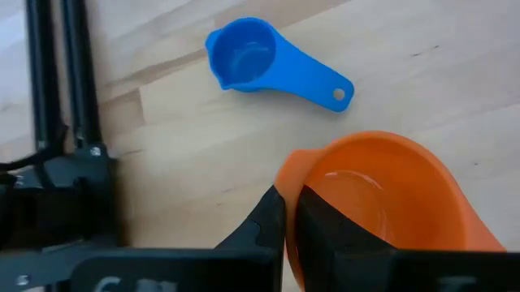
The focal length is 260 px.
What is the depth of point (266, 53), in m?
0.26
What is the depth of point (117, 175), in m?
0.29
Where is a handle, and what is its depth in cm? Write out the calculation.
Position in the image: (296, 75)
Endpoints: (273, 63), (351, 95)
Size in the image = √((351 − 273)² + (95 − 63)²) = 84 px
True size ≈ 7.0 cm
Depth = focal length × true size ÷ size in the image = 260 × 7.0 ÷ 84 = 21.7 cm
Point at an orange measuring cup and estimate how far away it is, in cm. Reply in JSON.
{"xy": [374, 173], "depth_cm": 12.8}
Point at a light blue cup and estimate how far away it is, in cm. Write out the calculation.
Position in the image: (257, 62)
Endpoints: (206, 47), (338, 73)
Size in the image = √((338 − 206)² + (73 − 47)²) = 135 px
True size ≈ 12.0 cm
Depth = focal length × true size ÷ size in the image = 260 × 12.0 ÷ 135 = 23.1 cm
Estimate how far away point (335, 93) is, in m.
0.22
